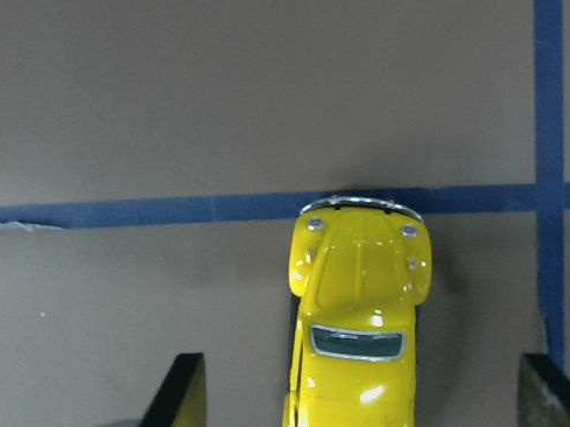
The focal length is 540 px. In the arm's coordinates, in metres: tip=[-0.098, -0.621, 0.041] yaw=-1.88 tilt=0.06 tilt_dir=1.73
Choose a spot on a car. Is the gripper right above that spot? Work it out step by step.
Car: at (361, 254)
Going straight down, the gripper lands at: (358, 368)
Offset right in the image ≈ 0.001 m
Offset up in the image ≈ 0.032 m
Image right, in the arm's axes = (cos(yaw), sin(yaw)) = (cos(-1.88), sin(-1.88)) = (-0.304, -0.953)
Image up, in the arm's axes = (-sin(yaw), cos(yaw)) = (0.953, -0.304)
Move = offset right × image right + offset up × image up = 0.001 × (-0.304, -0.953) + 0.032 × (0.953, -0.304) = (0.030, -0.011) m
Target = tip + move = (-0.098, -0.621) + (0.030, -0.011) = (-0.068, -0.632) m
Length of the move = √(0.030² + (-0.011)²) = 0.032 m
Lined up (within 0.02 m)? 0.032 ≥ 0.02, so no
